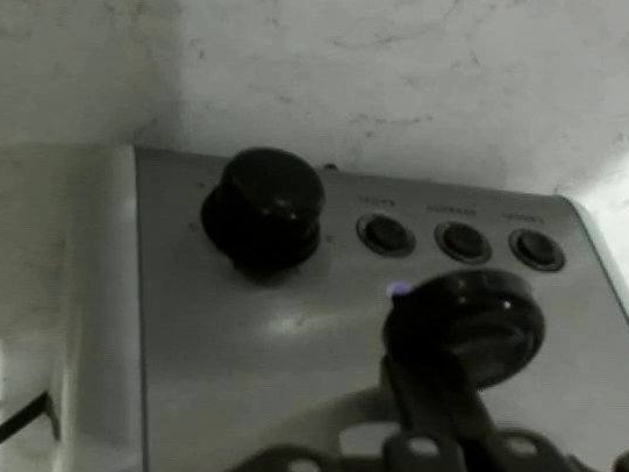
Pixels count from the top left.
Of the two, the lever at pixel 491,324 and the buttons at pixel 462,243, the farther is the buttons.
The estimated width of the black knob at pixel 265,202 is three centimetres.
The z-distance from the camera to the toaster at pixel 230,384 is eighteen centimetres.
